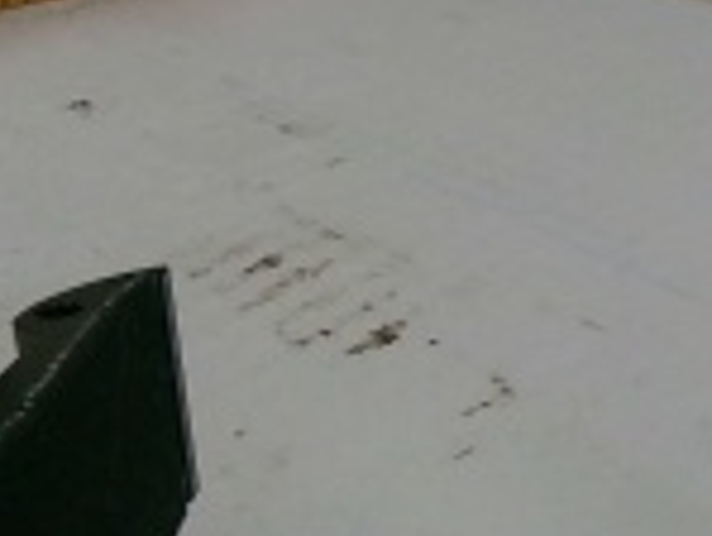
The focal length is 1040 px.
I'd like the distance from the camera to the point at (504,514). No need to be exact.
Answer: 7 inches
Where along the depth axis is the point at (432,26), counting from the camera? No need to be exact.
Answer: 17 inches
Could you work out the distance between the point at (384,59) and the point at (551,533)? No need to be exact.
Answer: 10 inches
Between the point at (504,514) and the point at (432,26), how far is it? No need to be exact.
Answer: 11 inches
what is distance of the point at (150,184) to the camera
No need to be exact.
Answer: 12 inches
